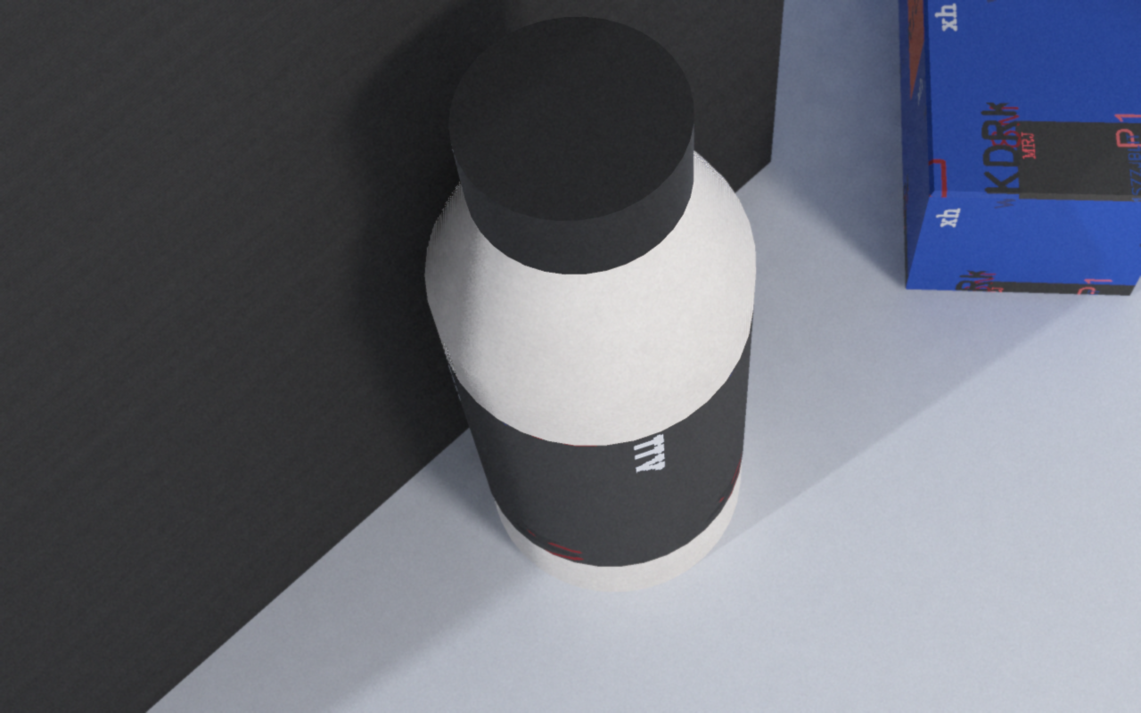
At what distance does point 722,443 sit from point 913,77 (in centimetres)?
10.2

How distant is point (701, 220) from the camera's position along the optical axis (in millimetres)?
201

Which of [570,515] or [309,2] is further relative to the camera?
[570,515]

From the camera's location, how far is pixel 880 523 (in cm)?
28.2

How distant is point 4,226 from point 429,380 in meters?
0.111

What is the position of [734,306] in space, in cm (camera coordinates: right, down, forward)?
(2.3, -0.7, 21.0)

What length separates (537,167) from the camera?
18.2cm

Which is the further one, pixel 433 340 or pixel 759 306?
pixel 759 306

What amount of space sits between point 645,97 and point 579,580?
11.7 centimetres

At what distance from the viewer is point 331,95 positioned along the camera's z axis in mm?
195

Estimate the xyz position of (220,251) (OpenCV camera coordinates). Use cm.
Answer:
(-4.6, -1.4, 20.0)

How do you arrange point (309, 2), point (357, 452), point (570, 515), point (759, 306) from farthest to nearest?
point (759, 306), point (357, 452), point (570, 515), point (309, 2)

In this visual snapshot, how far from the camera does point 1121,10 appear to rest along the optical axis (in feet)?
0.935

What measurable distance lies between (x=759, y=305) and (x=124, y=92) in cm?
16.3

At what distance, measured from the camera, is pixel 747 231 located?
0.708 ft

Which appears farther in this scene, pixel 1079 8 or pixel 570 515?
pixel 1079 8

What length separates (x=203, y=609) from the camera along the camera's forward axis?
266 millimetres

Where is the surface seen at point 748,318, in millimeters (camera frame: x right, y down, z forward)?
(25, -5, 217)

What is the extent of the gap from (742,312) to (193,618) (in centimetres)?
11.7

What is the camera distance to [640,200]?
0.588 feet

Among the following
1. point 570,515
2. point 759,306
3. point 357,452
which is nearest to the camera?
point 570,515

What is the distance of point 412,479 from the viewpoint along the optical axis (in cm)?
29.3

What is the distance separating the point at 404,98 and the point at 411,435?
89mm
